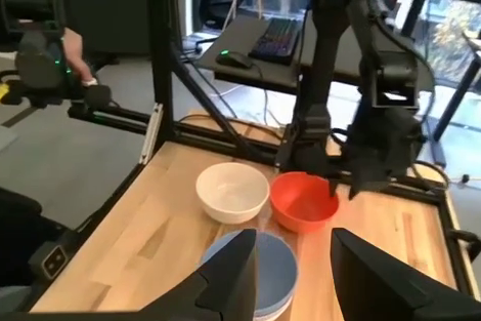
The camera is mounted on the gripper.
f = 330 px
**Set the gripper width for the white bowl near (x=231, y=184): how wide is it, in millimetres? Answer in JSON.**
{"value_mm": 148}

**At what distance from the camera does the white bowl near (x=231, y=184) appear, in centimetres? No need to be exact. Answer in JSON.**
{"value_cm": 74}

